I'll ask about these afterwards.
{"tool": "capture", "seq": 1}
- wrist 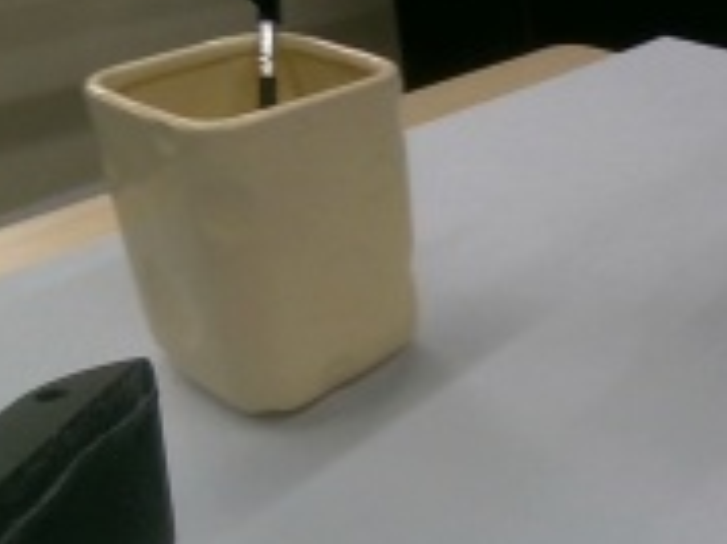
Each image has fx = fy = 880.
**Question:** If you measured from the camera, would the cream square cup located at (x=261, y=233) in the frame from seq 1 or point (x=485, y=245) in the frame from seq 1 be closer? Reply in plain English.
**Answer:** Looks like the cream square cup located at (x=261, y=233) in the frame from seq 1.

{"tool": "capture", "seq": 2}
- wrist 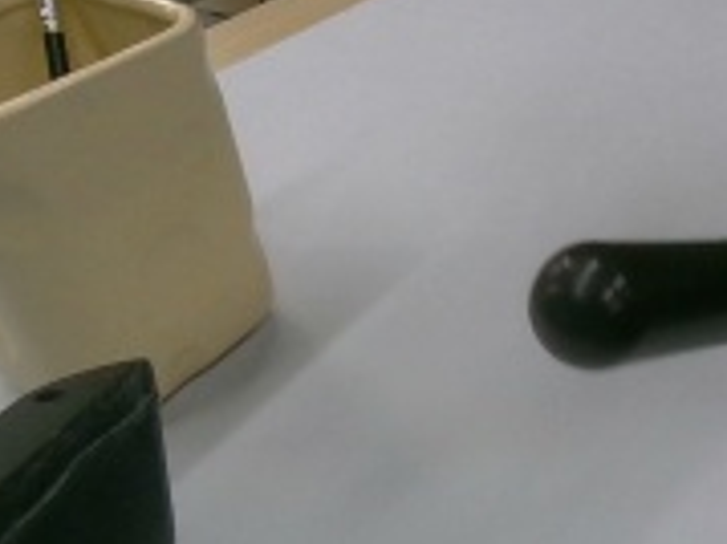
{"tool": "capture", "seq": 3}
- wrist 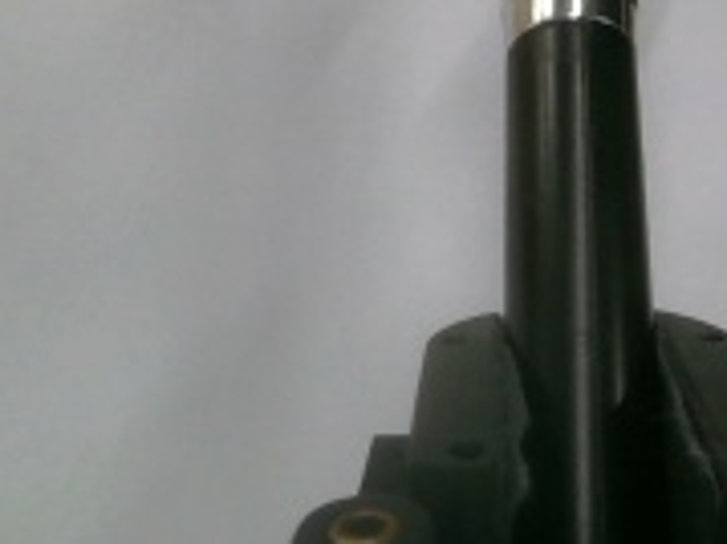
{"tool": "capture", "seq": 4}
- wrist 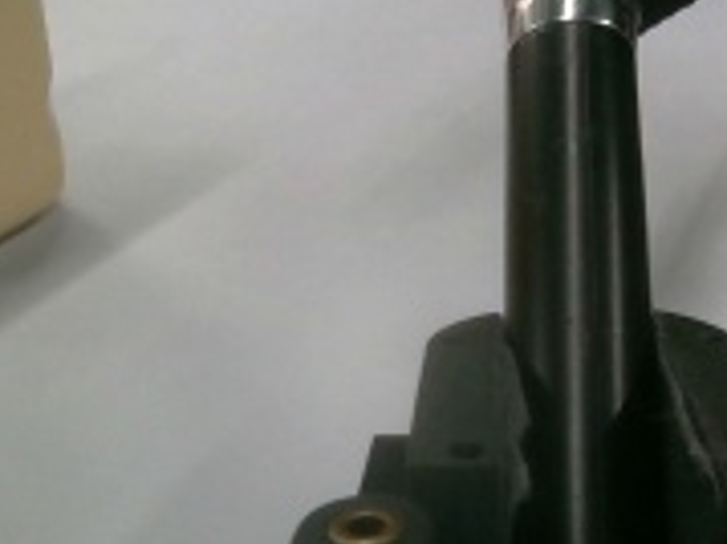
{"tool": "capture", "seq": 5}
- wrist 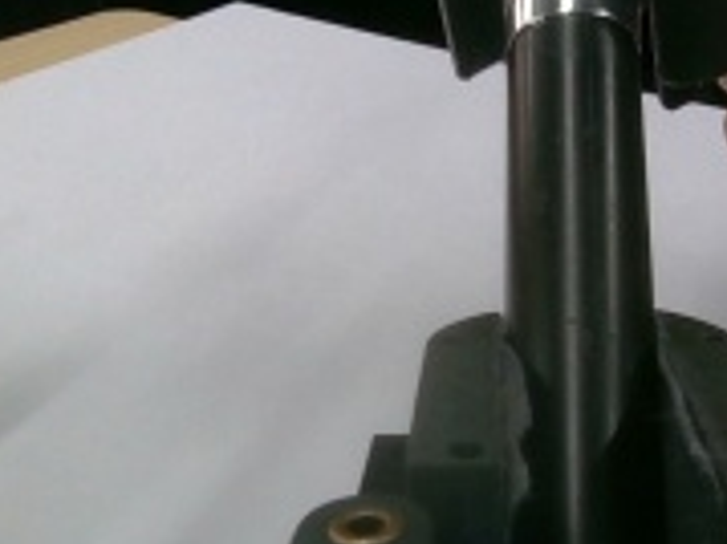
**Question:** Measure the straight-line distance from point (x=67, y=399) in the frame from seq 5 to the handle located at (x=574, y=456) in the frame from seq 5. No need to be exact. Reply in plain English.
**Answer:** Roughly 21cm.

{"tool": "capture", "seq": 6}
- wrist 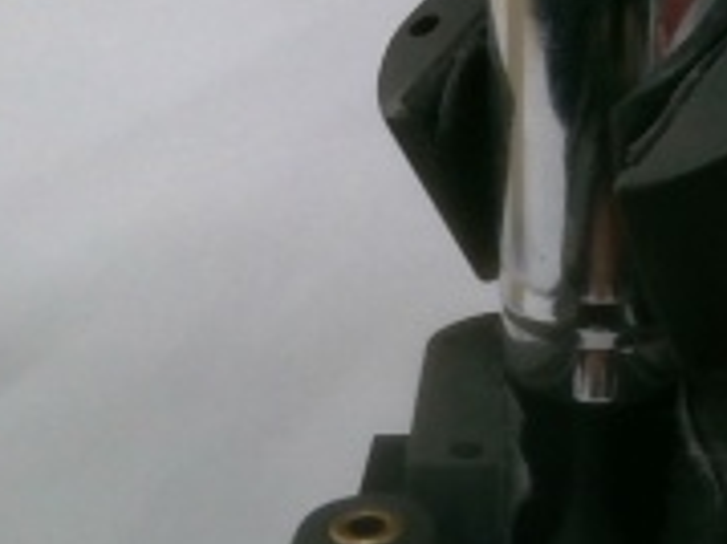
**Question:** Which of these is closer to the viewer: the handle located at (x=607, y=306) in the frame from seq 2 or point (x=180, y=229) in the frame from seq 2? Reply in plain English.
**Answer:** The handle located at (x=607, y=306) in the frame from seq 2, it seems.

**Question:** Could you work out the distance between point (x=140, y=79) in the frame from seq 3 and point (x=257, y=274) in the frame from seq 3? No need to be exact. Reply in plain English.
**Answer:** Somewhere around 5cm.

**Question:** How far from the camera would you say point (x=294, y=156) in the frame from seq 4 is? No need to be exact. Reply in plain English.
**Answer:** I'd say 33cm.

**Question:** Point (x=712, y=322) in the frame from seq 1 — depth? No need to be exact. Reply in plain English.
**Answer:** 34cm, roughly.

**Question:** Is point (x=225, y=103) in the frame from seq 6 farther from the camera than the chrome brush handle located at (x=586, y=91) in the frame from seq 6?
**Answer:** Yes

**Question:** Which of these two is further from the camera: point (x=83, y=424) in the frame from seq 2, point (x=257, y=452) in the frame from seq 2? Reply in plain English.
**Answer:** Point (x=257, y=452) in the frame from seq 2 is the more distant one.

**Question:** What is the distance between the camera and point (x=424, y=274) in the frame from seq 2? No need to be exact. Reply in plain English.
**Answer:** 33cm, roughly.

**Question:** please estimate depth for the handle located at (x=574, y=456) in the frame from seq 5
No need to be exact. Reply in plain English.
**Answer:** It's 9cm away.

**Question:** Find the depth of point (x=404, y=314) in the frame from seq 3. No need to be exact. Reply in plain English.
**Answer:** About 16cm from the camera.

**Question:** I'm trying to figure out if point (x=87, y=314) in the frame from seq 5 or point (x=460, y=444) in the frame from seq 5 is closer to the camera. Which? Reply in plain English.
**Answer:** The nearer one is point (x=460, y=444) in the frame from seq 5.

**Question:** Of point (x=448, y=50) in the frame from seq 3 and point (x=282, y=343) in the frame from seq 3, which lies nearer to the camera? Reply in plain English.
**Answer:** Point (x=282, y=343) in the frame from seq 3 sits closer.

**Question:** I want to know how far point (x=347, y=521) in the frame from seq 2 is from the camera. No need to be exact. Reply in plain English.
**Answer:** It's 24cm away.

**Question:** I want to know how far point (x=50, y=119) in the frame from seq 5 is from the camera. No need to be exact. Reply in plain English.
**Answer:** Roughly 45cm from the viewpoint.

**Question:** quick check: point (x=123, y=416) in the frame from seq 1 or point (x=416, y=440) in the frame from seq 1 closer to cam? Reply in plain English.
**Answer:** Point (x=123, y=416) in the frame from seq 1.

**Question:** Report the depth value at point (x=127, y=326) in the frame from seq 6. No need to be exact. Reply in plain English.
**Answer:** Around 26cm.

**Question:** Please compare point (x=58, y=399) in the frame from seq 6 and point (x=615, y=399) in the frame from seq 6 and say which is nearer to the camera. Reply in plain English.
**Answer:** Point (x=615, y=399) in the frame from seq 6 is closer.

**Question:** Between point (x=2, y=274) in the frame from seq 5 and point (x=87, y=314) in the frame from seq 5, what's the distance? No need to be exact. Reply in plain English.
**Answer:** approx 4cm

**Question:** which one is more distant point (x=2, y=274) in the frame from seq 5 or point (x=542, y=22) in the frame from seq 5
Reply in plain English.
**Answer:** Point (x=2, y=274) in the frame from seq 5, by depth.

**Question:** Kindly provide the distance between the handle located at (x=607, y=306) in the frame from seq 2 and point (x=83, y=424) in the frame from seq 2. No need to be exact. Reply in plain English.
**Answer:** Roughly 6cm in a straight line.

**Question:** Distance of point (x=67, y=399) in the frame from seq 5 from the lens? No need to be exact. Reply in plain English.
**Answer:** 27cm, roughly.

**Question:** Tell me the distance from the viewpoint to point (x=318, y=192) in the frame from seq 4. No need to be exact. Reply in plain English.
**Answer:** Around 31cm.

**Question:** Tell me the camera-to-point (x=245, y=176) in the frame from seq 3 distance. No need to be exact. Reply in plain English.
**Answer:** About 18cm from the camera.

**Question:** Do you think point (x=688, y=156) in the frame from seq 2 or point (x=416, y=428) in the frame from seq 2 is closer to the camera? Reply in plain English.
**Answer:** Point (x=416, y=428) in the frame from seq 2.

